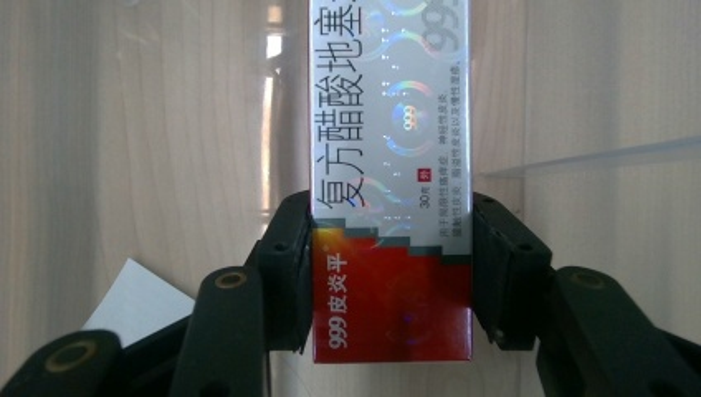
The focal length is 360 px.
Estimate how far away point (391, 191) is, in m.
0.09
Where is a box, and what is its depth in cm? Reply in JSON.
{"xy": [387, 45], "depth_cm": 8.8}
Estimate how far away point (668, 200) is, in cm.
13.3
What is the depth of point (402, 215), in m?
0.09
